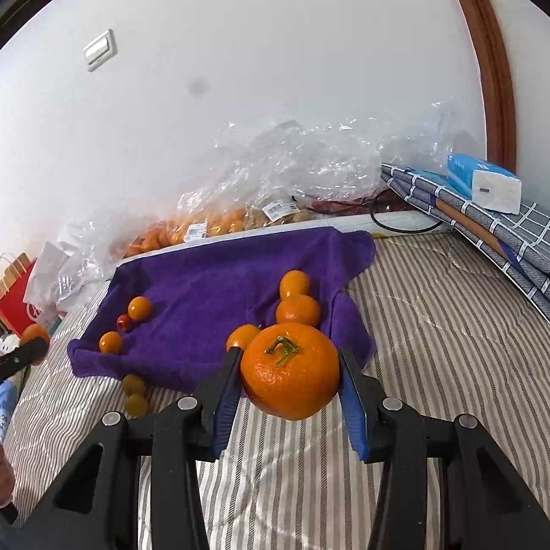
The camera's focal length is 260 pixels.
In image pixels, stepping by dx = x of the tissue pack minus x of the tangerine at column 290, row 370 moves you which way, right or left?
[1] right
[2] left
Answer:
[1] right
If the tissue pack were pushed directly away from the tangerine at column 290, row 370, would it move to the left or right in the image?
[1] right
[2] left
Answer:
[1] right
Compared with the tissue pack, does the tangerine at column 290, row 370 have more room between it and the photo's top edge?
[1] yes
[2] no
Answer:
[1] yes
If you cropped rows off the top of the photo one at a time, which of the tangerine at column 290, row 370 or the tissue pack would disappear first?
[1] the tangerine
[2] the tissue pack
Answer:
[2] the tissue pack
